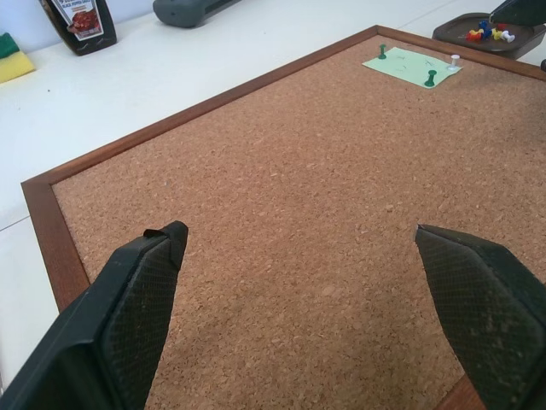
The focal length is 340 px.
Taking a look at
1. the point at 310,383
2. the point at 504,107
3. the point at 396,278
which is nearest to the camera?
the point at 310,383

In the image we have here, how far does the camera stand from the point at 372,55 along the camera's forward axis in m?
0.352

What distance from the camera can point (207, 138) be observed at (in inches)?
10.92

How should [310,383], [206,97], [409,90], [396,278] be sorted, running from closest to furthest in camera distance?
1. [310,383]
2. [396,278]
3. [409,90]
4. [206,97]

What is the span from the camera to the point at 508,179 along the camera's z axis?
202mm

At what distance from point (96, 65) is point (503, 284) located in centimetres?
52.3

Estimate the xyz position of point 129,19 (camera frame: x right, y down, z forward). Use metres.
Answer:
(-0.265, -0.340, 0.593)

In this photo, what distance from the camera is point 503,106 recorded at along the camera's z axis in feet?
0.838

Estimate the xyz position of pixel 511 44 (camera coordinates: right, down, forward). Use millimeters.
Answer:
(235, -161, 327)

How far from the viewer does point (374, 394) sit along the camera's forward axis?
13.1 cm

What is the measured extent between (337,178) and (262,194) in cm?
5.1

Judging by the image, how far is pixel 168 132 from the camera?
0.292 meters

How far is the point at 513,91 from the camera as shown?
26.9cm

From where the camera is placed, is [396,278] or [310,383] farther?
[396,278]

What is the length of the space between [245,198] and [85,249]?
0.348ft

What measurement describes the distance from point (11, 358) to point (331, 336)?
0.504 ft

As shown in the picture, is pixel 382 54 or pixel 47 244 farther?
pixel 382 54

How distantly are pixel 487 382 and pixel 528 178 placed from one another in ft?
0.595

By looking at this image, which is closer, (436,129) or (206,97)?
(436,129)

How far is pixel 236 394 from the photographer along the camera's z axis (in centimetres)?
13.8

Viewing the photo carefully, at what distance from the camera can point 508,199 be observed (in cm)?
19.1

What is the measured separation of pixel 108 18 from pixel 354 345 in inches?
22.66

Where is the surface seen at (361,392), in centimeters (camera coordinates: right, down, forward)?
(3.5, 7.5, 13.2)
